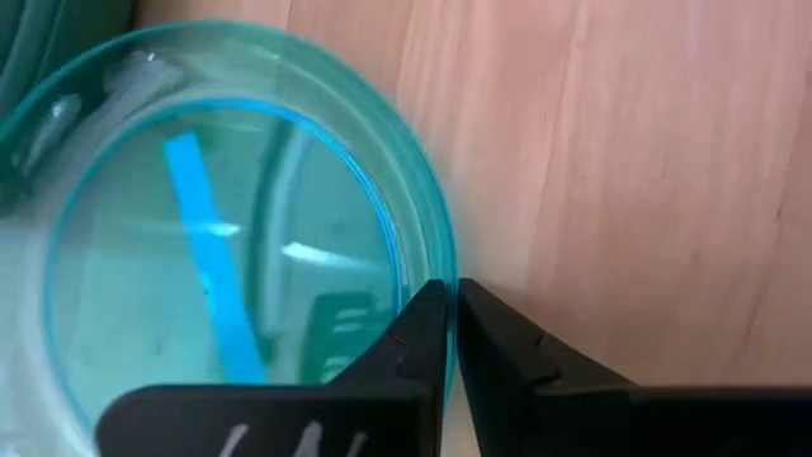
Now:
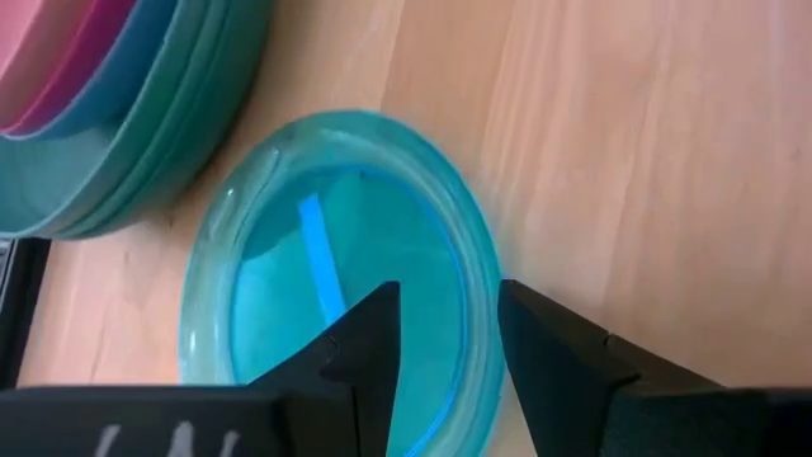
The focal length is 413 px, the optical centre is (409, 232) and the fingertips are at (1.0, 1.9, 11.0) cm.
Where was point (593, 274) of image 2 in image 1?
[514, 257]
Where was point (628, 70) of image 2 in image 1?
[544, 41]
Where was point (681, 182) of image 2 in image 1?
[601, 163]
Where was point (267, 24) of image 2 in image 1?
out of view
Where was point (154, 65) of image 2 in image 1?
out of view
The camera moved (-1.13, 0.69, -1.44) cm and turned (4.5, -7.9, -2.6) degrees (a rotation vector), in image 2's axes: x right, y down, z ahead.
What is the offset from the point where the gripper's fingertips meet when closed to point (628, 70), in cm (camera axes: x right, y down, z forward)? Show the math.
Same point in image 1: (544, 41)
Lens distortion: small, but the parallax is too slight for a reliable depth
Depth by eye ≈ 12.4 cm
Right of the camera = (x − centre x) × depth / focal length = (628 − 409) × 12.4 / 413 = 6.6 cm
Down from the camera = (y − centre y) × depth / focal length = (70 − 232) × 12.4 / 413 = -4.9 cm
Offset = (right, down, depth) − fingertips = (6.6, -4.9, 12.4) − (1.0, 1.9, 11.0) = (5.6, -6.8, 1.4) cm
Is that point where the fingertips would close? no
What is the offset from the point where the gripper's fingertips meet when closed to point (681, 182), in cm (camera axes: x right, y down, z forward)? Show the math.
Same point in image 1: (601, 163)
Lens distortion: small
With the camera's turn undone = (601, 163) rotated by (-4.5, 7.9, 2.6) degrees = (676, 203)
Shift in y = 203 − 182 = 21 px
Pixels from centre = 203 − 232 = -29 px
Depth = (focal length × move down − pixels from centre × move ahead) / shift = (413 × 0.69 − (-29) × (-1.44)) / 21 = (284.97 − 41.76) / 21 = 243.21 / 21 = 11.6 cm
Right of the camera ≈ 7.8 cm
Down from the camera ≈ -1.4 cm
Offset = (right, down, depth) − fingertips = (7.8, -1.4, 11.6) − (1.0, 1.9, 11.0) = (6.8, -3.3, 0.6) cm
Is that point where the fingertips would close? no
